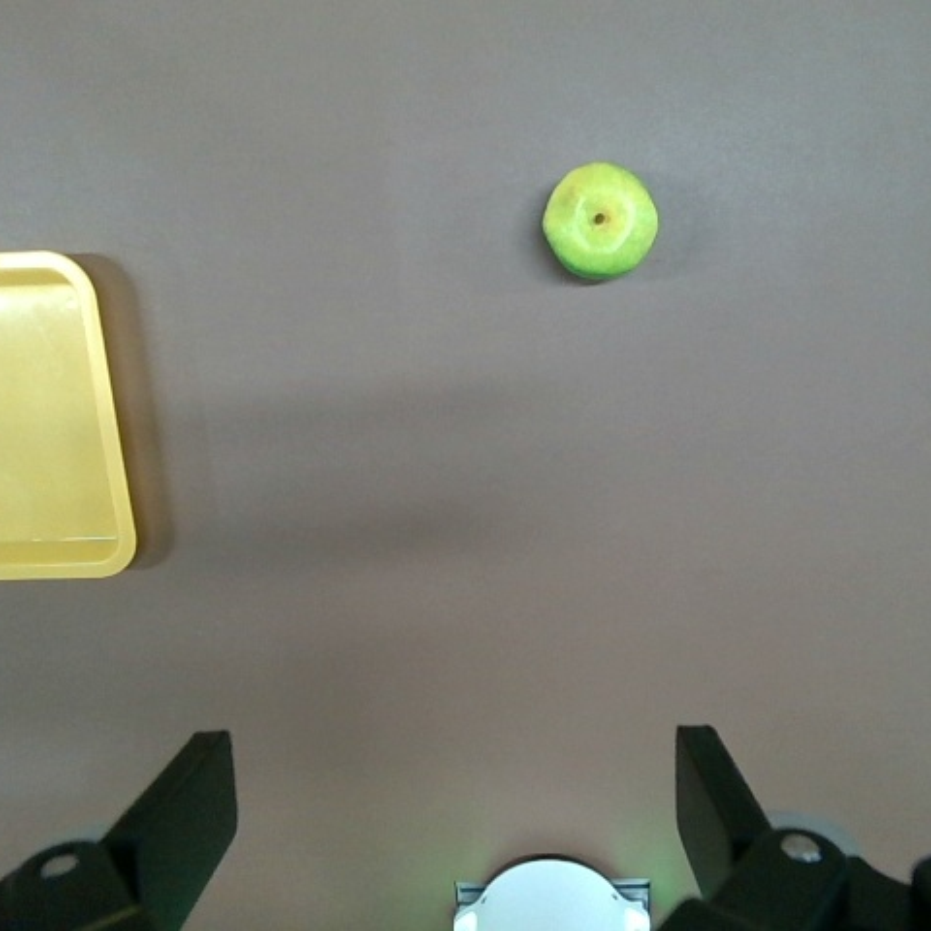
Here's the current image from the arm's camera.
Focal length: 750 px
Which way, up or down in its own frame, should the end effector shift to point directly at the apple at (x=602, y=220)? You'd move up.
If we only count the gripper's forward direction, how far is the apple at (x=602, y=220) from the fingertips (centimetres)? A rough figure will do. About 37 cm along the axis.
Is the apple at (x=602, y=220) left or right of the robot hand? The answer is right.
